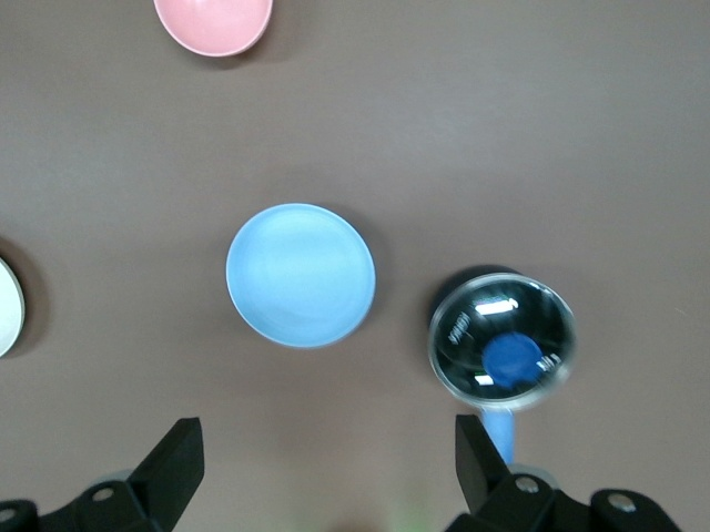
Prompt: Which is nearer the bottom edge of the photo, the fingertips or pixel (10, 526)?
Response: Pixel (10, 526)

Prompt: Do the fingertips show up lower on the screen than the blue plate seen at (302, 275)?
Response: Yes

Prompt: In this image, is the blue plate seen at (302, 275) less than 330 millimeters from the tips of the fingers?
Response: No

